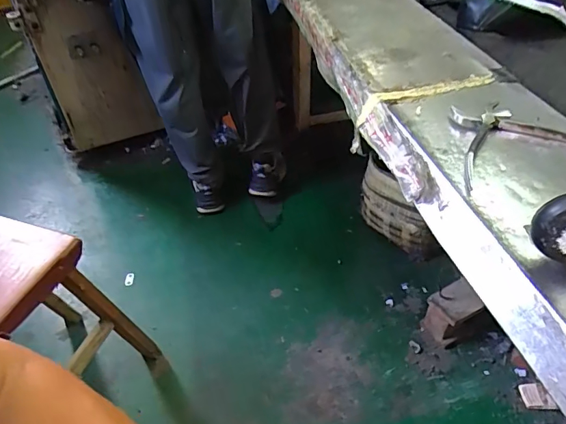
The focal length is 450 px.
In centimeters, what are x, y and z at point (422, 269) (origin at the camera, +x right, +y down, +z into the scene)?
(42.8, 17.9, 136.8)

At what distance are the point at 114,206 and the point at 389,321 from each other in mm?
1028

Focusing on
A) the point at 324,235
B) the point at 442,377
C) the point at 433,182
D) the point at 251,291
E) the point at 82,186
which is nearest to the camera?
the point at 433,182

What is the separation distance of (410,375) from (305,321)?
0.298 metres

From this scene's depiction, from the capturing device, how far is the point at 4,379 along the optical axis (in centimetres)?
31.2

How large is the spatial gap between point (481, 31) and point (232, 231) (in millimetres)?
901

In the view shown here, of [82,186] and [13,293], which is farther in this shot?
[82,186]

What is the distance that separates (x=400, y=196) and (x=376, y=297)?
0.306 m

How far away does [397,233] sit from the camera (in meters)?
1.381

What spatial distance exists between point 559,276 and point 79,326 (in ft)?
3.937

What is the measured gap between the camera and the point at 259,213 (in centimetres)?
154.6

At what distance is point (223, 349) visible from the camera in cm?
117.8

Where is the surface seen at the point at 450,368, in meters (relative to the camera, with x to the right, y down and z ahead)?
(0.422, 0.395, 1.097)

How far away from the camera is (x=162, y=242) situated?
1.469 meters

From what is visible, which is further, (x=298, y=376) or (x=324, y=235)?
(x=324, y=235)

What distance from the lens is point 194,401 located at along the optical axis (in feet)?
3.614

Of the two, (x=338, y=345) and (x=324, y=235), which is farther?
(x=324, y=235)

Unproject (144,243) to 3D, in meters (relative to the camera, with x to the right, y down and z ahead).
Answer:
(-0.451, 0.106, 1.457)

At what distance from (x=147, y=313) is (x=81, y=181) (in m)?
0.791

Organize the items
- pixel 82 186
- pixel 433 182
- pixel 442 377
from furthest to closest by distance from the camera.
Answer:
pixel 82 186, pixel 442 377, pixel 433 182

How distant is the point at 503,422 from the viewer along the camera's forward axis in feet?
3.244

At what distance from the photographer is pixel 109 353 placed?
45.89 inches

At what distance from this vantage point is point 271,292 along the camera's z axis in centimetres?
127.0
